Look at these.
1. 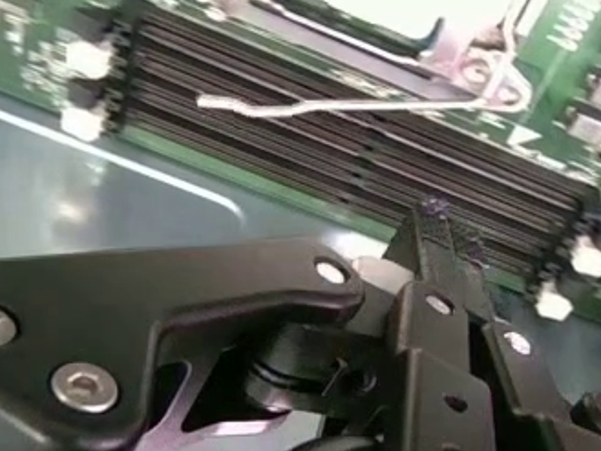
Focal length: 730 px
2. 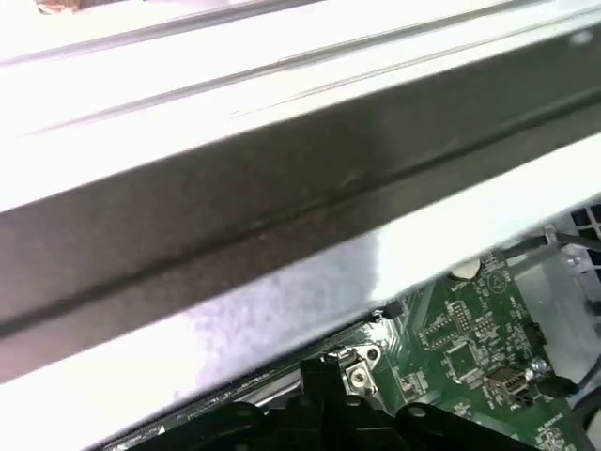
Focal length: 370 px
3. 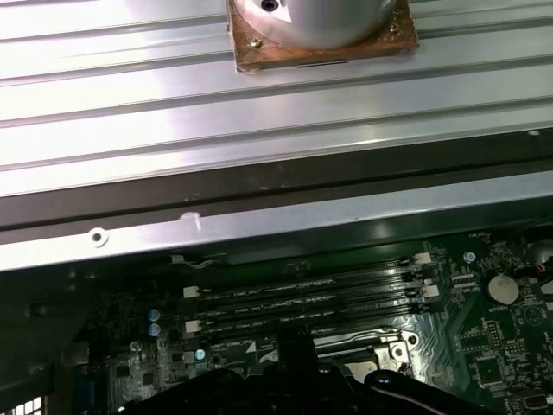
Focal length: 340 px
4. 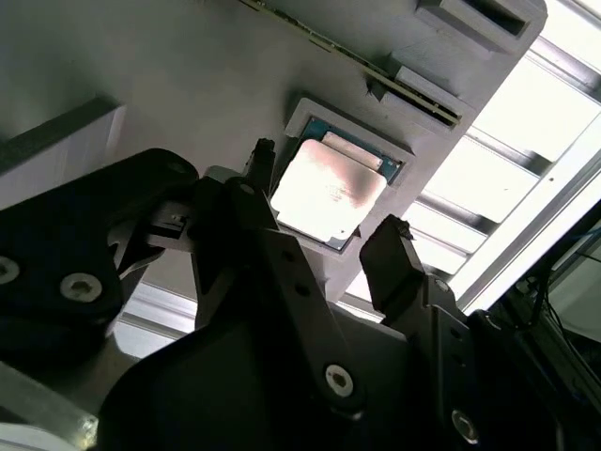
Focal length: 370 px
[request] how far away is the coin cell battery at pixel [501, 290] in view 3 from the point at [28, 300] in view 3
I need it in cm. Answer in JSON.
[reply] {"estimate_cm": 26.3}
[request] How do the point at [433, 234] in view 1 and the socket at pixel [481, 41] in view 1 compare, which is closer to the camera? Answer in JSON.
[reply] {"estimate": "point at [433, 234] in view 1"}
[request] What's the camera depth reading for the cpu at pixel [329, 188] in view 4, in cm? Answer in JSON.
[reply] {"estimate_cm": 16.8}
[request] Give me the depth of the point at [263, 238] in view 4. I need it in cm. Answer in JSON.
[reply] {"estimate_cm": 8.8}
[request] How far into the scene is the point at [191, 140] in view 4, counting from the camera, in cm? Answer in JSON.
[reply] {"estimate_cm": 17.3}
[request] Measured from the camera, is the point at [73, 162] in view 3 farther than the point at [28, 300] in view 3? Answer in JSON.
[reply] {"estimate": true}
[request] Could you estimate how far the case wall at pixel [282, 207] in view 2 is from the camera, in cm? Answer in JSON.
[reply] {"estimate_cm": 3.1}
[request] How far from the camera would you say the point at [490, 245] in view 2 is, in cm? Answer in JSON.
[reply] {"estimate_cm": 3.6}
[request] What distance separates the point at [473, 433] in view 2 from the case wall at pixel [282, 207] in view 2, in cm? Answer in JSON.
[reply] {"estimate_cm": 8.3}
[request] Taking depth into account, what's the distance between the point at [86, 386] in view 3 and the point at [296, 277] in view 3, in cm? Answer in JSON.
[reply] {"estimate_cm": 14.4}
